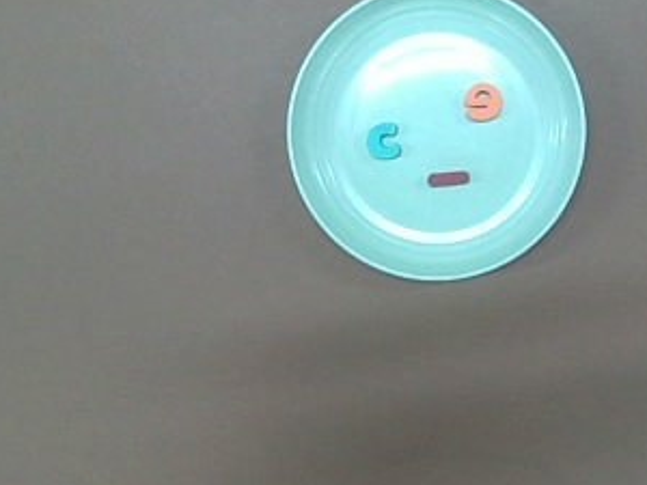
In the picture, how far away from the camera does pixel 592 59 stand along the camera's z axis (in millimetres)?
550

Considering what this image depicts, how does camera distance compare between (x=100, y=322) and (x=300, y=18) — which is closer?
(x=300, y=18)

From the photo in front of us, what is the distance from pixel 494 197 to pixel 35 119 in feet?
1.07

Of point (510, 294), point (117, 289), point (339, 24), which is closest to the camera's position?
point (339, 24)

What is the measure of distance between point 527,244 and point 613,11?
0.549 feet

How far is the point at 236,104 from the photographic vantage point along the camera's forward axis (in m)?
0.59

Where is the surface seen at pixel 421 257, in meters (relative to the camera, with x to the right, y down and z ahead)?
(0.068, 0.010, 0.570)

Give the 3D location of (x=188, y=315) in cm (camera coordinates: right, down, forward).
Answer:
(-9.6, 5.3, 61.6)

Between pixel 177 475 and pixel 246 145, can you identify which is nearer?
pixel 246 145

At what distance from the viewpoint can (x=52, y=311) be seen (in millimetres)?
629

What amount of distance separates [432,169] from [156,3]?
0.725 feet

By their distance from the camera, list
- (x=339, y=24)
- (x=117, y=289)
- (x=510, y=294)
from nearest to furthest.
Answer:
1. (x=339, y=24)
2. (x=510, y=294)
3. (x=117, y=289)

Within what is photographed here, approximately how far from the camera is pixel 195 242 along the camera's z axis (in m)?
0.61

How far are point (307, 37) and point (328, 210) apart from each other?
0.12 metres

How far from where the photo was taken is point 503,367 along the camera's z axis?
58.9cm

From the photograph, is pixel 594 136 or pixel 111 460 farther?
pixel 111 460

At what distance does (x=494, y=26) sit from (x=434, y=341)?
22.2 cm

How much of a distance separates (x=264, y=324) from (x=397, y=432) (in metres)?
0.12

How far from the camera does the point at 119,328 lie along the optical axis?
2.047 feet

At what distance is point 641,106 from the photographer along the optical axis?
550mm

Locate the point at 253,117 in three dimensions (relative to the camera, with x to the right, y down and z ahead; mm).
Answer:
(-47, -87, 588)

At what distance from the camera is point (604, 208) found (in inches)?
22.17

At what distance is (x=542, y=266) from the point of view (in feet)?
1.89
